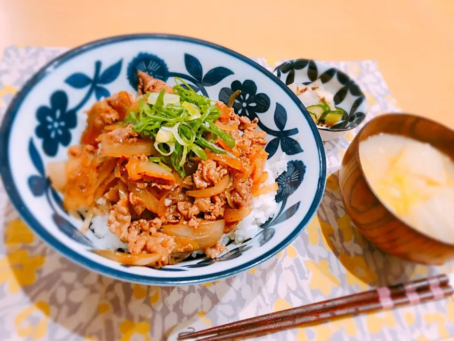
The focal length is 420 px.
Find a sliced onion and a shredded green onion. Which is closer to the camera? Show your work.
Sliced onion: at (130, 257), depth ≈ 23.3 cm
Shredded green onion: at (178, 125), depth ≈ 26.3 cm
Compare the depths: 23.3 < 26.3
Closer to the camera: sliced onion
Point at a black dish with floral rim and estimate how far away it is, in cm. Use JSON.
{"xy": [333, 86], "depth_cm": 39.0}
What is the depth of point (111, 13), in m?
0.431
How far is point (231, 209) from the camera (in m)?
0.272
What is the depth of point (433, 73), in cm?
50.6
